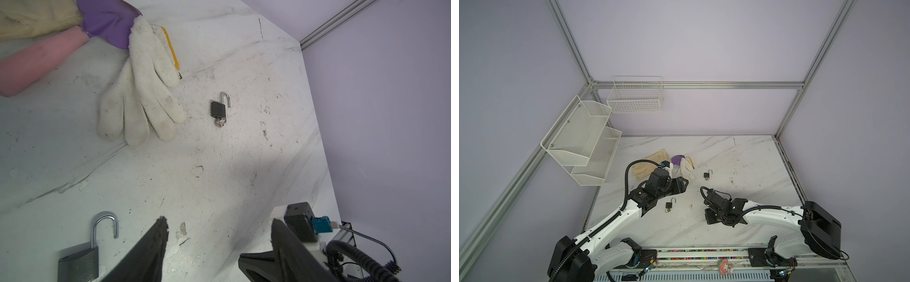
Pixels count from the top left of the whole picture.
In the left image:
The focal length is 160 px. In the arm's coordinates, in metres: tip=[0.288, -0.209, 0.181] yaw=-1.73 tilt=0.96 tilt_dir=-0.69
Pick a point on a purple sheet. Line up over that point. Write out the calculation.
Purple sheet: at (107, 21)
Spot straight below the gripper: (150, 210)
Gap right in the image ≈ -0.091 m
Gap up in the image ≈ 0.225 m
Image right, in the arm's axes = (cos(yaw), sin(yaw)) = (cos(-1.73), sin(-1.73)) = (-0.159, -0.987)
Image up, in the arm's axes = (-sin(yaw), cos(yaw)) = (0.987, -0.159)
Move = gap right × image right + gap up × image up = -0.091 × (-0.159, -0.987) + 0.225 × (0.987, -0.159) = (0.237, 0.054) m
Target = tip + move = (0.288, -0.209) + (0.237, 0.054) = (0.525, -0.155) m
Distance to move = √(0.237² + 0.054²) = 0.243 m
Lined up before moving (within 0.02 m)? 0.243 ≥ 0.02, so no
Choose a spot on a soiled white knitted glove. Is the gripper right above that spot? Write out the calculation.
Soiled white knitted glove: at (141, 97)
Spot straight below the gripper: (150, 210)
Gap right in the image ≈ -0.035 m
Gap up in the image ≈ 0.141 m
Image right, in the arm's axes = (cos(yaw), sin(yaw)) = (cos(-1.73), sin(-1.73)) = (-0.159, -0.987)
Image up, in the arm's axes = (-sin(yaw), cos(yaw)) = (0.987, -0.159)
Move = gap right × image right + gap up × image up = -0.035 × (-0.159, -0.987) + 0.141 × (0.987, -0.159) = (0.145, 0.012) m
Target = tip + move = (0.288, -0.209) + (0.145, 0.012) = (0.433, -0.197) m
Distance to move = √(0.145² + 0.012²) = 0.145 m
Lined up (within 0.02 m)? 0.145 ≥ 0.02, so no
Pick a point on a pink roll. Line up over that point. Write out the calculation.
Pink roll: at (36, 66)
Spot straight below the gripper: (150, 210)
Gap right in the image ≈ -0.136 m
Gap up in the image ≈ 0.139 m
Image right, in the arm's axes = (cos(yaw), sin(yaw)) = (cos(-1.73), sin(-1.73)) = (-0.159, -0.987)
Image up, in the arm's axes = (-sin(yaw), cos(yaw)) = (0.987, -0.159)
Move = gap right × image right + gap up × image up = -0.136 × (-0.159, -0.987) + 0.139 × (0.987, -0.159) = (0.159, 0.112) m
Target = tip + move = (0.288, -0.209) + (0.159, 0.112) = (0.447, -0.097) m
Distance to move = √(0.159² + 0.112²) = 0.194 m
Lined up before moving (within 0.02 m)? 0.194 ≥ 0.02, so no
